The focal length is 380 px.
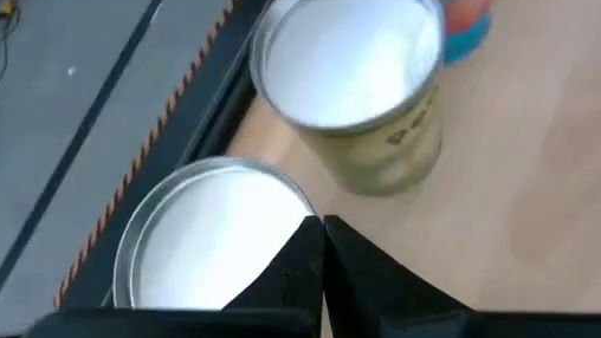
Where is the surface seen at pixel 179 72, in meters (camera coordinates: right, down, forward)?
(-0.476, -0.378, 1.474)

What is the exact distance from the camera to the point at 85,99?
1.599m

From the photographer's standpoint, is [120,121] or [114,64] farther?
[114,64]

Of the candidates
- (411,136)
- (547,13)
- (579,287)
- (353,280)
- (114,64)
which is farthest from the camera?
(114,64)

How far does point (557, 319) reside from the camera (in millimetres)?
36

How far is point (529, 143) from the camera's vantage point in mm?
189

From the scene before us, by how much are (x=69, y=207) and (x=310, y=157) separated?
151.6 cm

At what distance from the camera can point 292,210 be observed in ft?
0.402

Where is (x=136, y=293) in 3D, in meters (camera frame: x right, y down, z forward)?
(-0.055, 0.042, 0.126)

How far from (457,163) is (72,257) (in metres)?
1.495

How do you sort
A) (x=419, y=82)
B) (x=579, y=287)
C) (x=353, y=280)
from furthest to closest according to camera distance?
(x=579, y=287)
(x=419, y=82)
(x=353, y=280)

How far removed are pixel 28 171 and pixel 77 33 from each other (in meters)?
0.690

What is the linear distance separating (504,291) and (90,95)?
1780 millimetres

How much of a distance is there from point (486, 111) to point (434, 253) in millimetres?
77

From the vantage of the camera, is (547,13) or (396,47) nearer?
(396,47)

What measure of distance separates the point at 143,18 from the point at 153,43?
156 mm

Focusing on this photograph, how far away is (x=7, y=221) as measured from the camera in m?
1.528

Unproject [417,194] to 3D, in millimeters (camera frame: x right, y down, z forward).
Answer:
(59, 13, 199)

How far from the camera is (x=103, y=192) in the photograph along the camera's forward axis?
4.607 ft

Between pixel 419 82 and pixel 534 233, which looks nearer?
pixel 419 82

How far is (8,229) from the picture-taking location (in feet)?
4.963

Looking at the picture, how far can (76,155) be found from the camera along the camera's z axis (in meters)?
1.521

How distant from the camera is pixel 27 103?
172.3 cm
